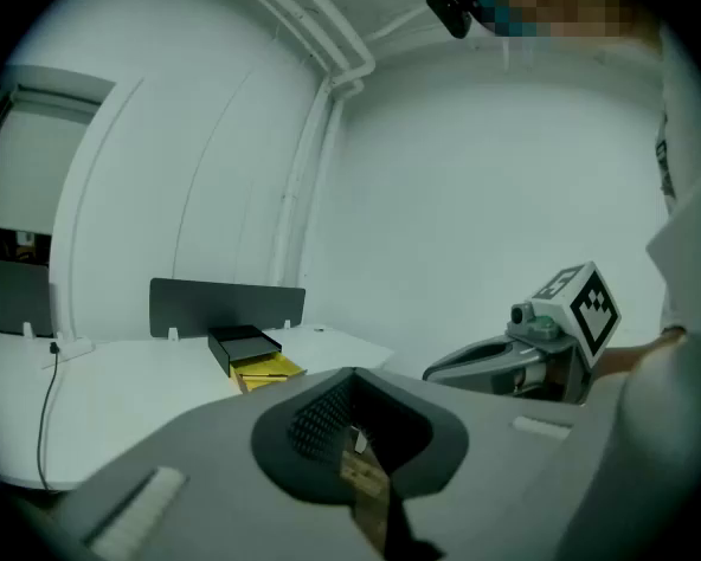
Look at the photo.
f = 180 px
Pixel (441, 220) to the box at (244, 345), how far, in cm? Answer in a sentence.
In the real scene, pixel (441, 220) and the box at (244, 345) are separated by 118 cm, point to point.

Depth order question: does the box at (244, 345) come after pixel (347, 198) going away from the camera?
no

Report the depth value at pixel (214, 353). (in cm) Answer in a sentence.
The camera is separated from pixel (214, 353) by 54 cm.

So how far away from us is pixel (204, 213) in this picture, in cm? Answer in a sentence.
From the viewpoint of this photo, pixel (204, 213) is 68 cm away.

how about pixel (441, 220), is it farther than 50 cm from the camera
yes

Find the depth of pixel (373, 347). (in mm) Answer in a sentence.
The distance from the camera to pixel (373, 347) is 1004 mm.

